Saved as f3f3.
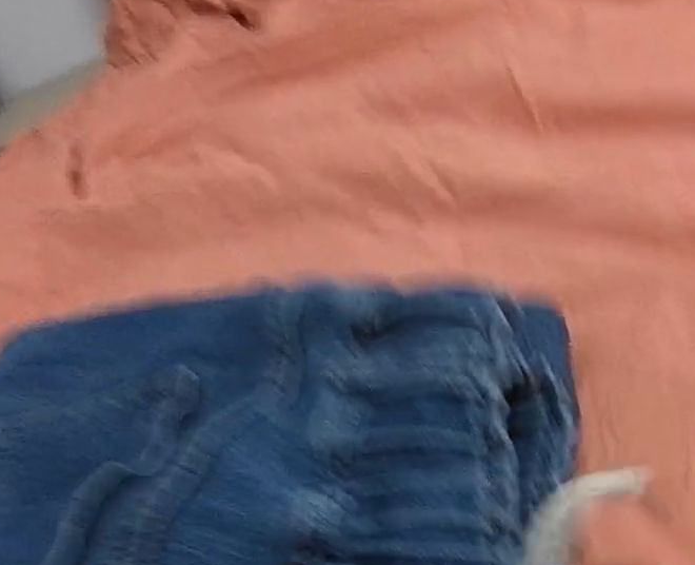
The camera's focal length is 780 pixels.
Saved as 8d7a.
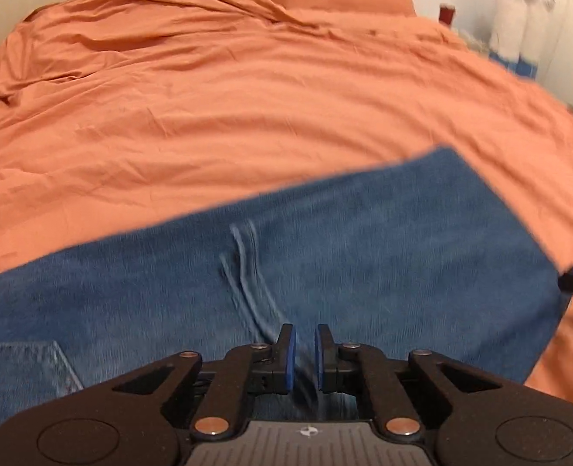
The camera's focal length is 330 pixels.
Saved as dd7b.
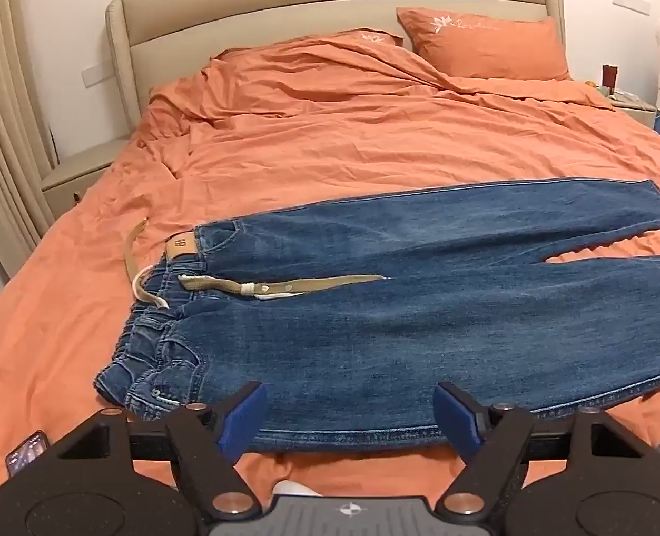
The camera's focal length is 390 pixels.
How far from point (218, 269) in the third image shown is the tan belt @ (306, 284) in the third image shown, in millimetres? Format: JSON {"result_mm": 134}
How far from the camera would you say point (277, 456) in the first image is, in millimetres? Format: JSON {"result_mm": 217}
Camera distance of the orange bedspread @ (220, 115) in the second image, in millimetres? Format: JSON {"result_mm": 368}
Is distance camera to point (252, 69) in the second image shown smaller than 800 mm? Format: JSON {"result": true}
